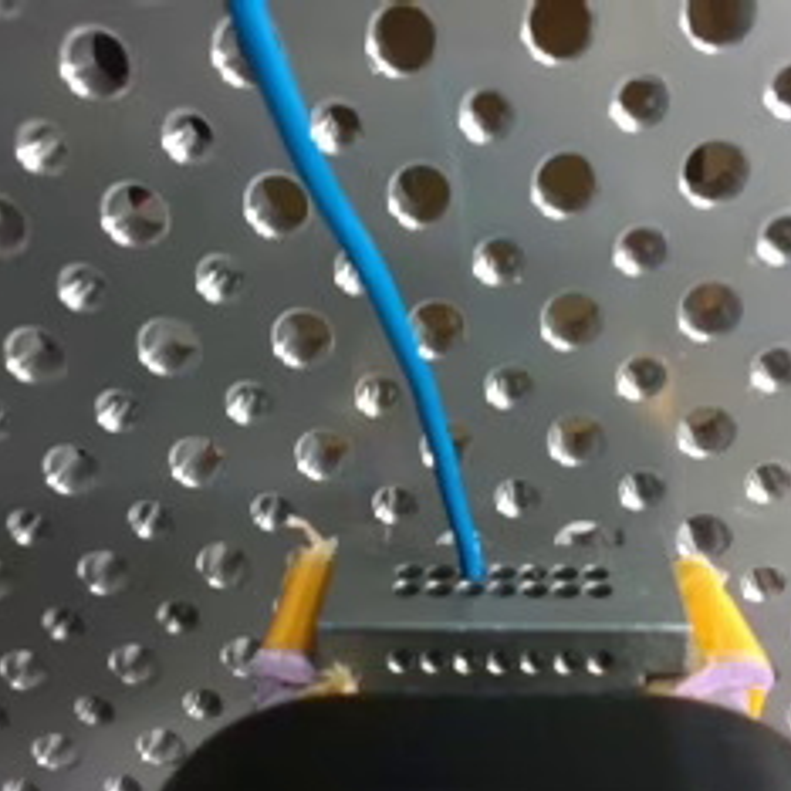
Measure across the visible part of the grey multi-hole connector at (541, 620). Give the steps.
Physical size ≈ 3.9 cm
Edges: (322, 620), (684, 620)
Size in pixels = 684 - 322 = 362 px
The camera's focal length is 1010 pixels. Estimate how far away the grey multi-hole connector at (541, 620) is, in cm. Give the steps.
Distance = focal length · physical size / size in pixels = 1010 · 3.9 / 362 = 10.9 cm
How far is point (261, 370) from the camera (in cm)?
15.3
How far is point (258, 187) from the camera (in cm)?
14.2
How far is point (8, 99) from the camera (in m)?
0.135
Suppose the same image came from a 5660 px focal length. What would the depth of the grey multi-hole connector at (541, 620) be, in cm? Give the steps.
Distance = focal length · physical size / size in pixels = 5660 · 3.9 / 362 = 61.0 cm
